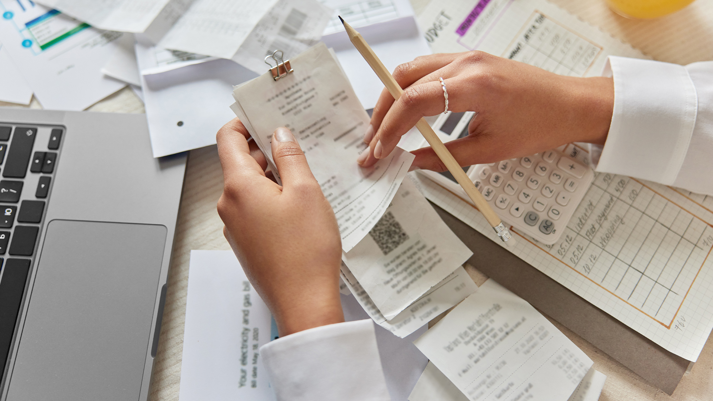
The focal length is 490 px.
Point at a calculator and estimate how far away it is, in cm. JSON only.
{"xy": [529, 191], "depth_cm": 35.9}
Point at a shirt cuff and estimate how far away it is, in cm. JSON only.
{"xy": [648, 118], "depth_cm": 34.4}
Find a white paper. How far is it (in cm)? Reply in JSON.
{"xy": [324, 137], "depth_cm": 32.7}
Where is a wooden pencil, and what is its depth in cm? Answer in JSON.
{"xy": [429, 136], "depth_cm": 31.7}
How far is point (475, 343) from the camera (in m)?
0.330
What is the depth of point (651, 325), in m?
0.337
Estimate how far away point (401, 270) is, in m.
0.335
